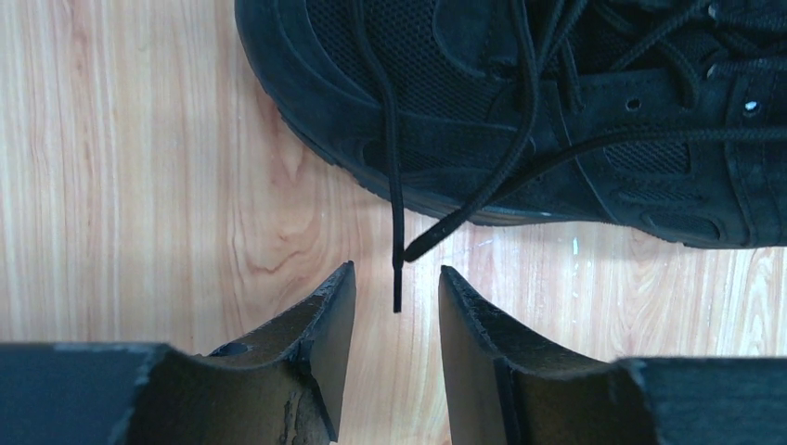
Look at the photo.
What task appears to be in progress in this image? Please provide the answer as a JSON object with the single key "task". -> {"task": "grasping the end of a shoelace with the gripper"}
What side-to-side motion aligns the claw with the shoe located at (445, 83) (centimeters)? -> right 1.5 cm
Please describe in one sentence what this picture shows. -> A dark two-fingered gripper is open around the tip of a lace belonging to a black shoe that rests on a light wood-grain surface.
